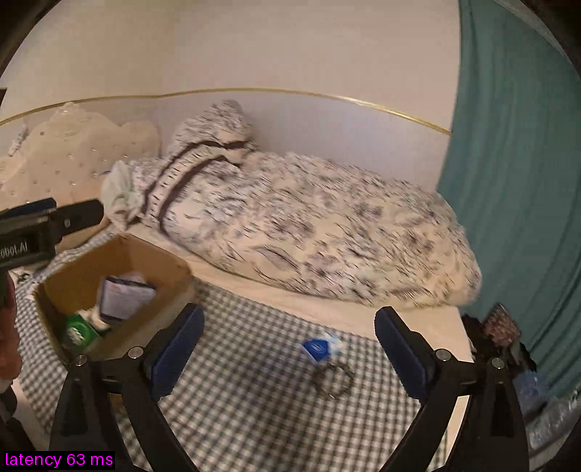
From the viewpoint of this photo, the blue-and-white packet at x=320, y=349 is 39 cm away.
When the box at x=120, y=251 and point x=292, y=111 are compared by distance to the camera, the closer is the box at x=120, y=251.
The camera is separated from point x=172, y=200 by 56 cm.
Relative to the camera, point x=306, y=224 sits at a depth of 56 cm.
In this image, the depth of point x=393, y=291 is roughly 51 cm.
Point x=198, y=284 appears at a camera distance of 51 cm.
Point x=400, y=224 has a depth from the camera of 58 cm.
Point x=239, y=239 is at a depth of 54 cm.
